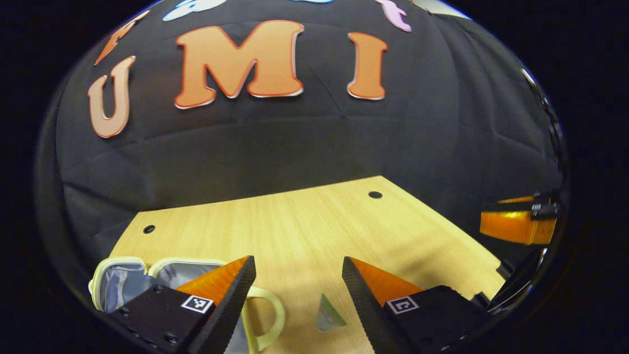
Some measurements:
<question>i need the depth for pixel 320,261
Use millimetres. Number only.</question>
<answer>368</answer>
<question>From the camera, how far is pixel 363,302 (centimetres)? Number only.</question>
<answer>8.2</answer>
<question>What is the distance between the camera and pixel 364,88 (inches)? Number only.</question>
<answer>20.2</answer>
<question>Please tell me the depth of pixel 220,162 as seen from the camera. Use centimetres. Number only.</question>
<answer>52.2</answer>
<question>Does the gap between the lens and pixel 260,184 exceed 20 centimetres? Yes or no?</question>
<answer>yes</answer>
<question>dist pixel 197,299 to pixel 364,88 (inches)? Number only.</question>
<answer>25.7</answer>
